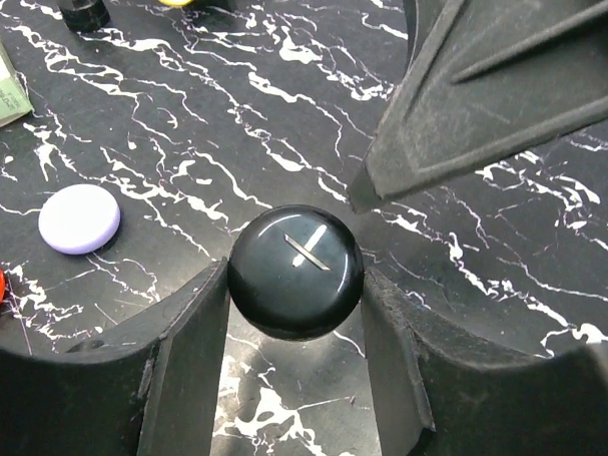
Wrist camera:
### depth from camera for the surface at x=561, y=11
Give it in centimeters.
Around 10.4cm.

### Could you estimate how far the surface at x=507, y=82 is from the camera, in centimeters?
Around 10.6cm.

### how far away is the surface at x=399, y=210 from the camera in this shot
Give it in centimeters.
Around 29.0cm.

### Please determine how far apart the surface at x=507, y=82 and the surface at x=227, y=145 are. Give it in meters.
Around 0.235m.

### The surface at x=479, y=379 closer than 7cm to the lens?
Yes.

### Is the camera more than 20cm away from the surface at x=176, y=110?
Yes.

